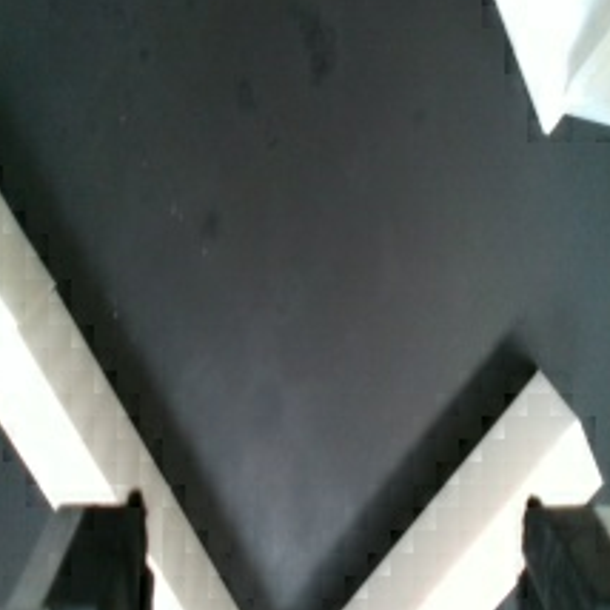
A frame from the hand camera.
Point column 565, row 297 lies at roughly 20.1 cm from the camera.
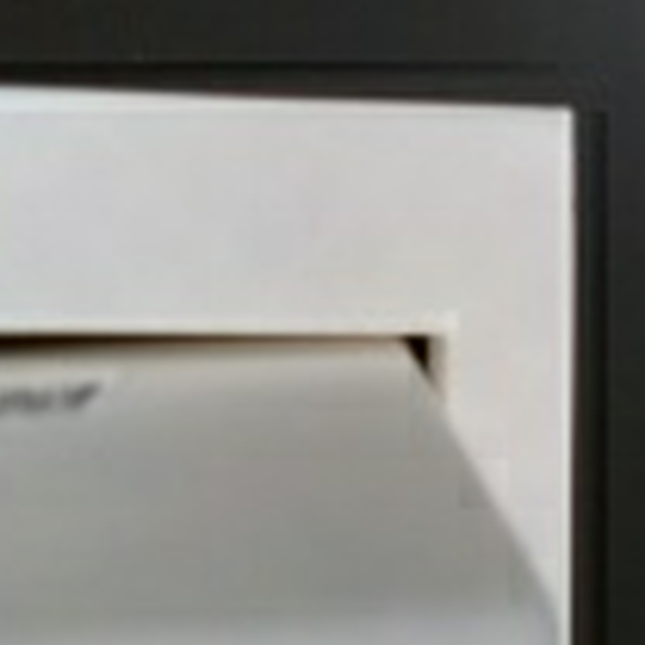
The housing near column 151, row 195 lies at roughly 14.9 cm from the camera.
